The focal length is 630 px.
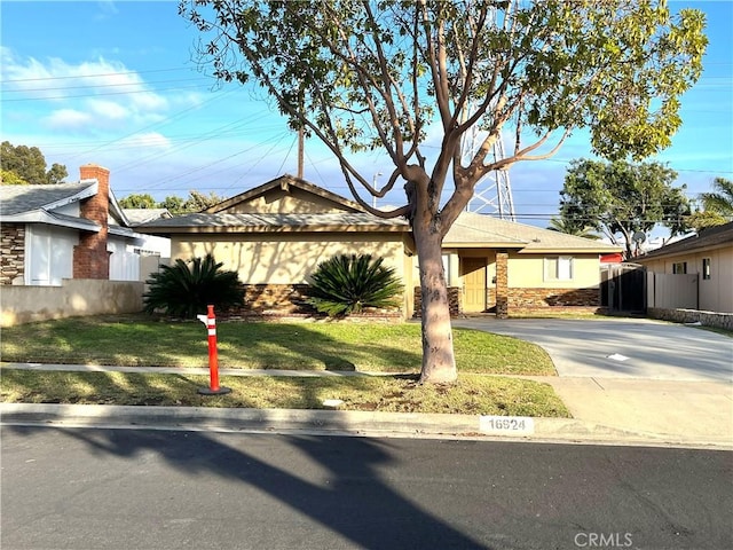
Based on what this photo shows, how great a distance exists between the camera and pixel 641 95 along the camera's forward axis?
8.93 metres

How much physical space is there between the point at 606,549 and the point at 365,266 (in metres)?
13.2

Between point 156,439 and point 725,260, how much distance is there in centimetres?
1916

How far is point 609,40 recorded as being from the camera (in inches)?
288

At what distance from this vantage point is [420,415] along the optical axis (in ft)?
24.3

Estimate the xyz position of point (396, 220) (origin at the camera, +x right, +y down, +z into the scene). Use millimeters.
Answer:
(849, -1522, 17719)

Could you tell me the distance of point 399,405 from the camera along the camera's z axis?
7.79 meters

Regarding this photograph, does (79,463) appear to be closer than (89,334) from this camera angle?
Yes

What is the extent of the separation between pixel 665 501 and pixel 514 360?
5949 mm

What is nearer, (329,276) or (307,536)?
(307,536)

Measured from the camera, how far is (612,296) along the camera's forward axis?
1043 inches

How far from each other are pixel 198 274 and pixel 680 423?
12975mm

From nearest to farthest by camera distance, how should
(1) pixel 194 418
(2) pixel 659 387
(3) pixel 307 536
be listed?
(3) pixel 307 536, (1) pixel 194 418, (2) pixel 659 387

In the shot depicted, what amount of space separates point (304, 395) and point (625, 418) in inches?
159

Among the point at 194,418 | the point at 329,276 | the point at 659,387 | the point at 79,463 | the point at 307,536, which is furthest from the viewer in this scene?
the point at 329,276

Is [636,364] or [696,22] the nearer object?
[696,22]

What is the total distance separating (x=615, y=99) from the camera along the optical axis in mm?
8945

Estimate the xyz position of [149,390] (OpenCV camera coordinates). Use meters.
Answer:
(-3.02, 1.60, 8.83)

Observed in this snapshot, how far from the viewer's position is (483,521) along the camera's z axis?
4594 millimetres

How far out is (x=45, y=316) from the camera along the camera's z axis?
1641 centimetres

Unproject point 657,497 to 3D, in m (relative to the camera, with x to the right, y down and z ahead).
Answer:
(2.36, 1.80, 5.13)

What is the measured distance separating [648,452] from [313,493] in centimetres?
357

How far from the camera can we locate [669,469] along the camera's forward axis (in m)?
5.89
